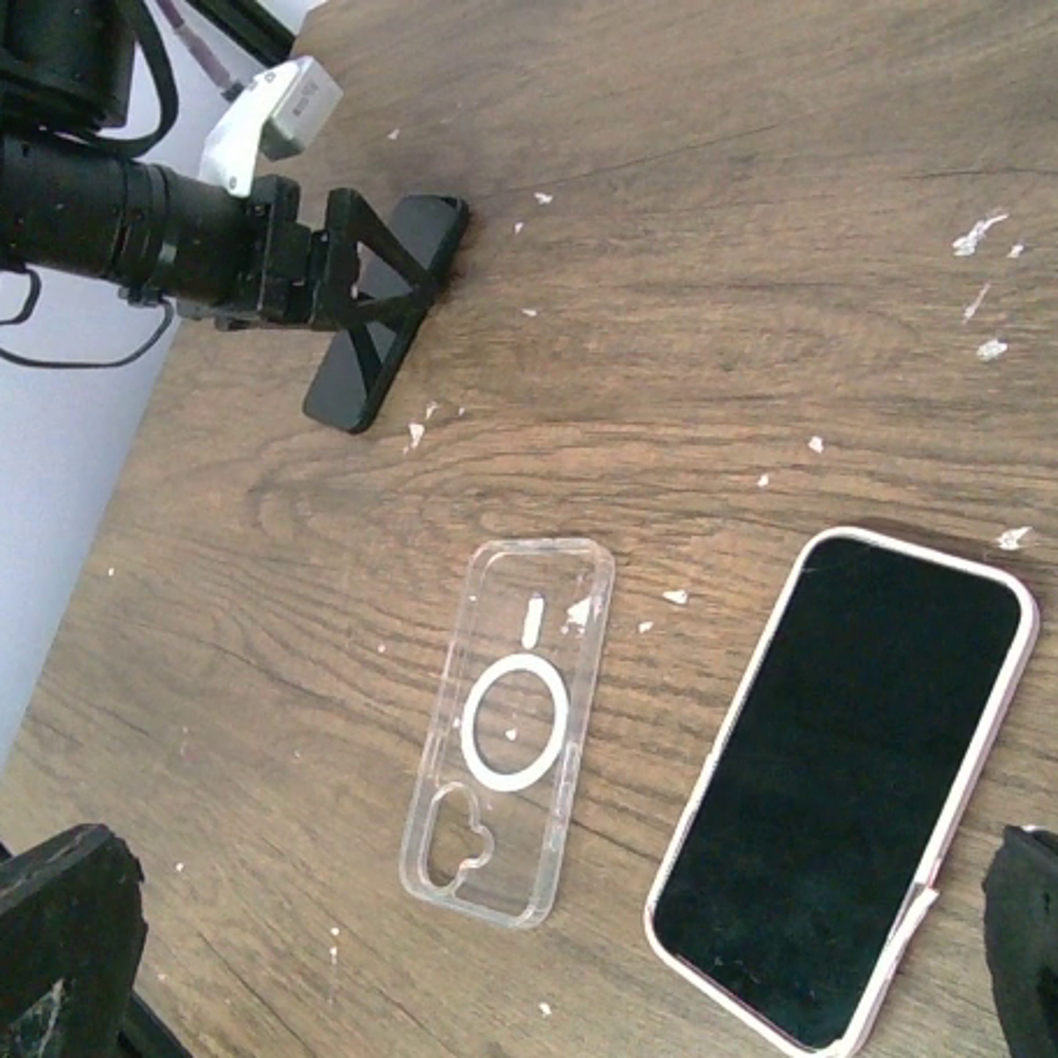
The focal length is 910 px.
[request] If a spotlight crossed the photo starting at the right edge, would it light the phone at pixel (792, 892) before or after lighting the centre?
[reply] Before
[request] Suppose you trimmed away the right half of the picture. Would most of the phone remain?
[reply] No
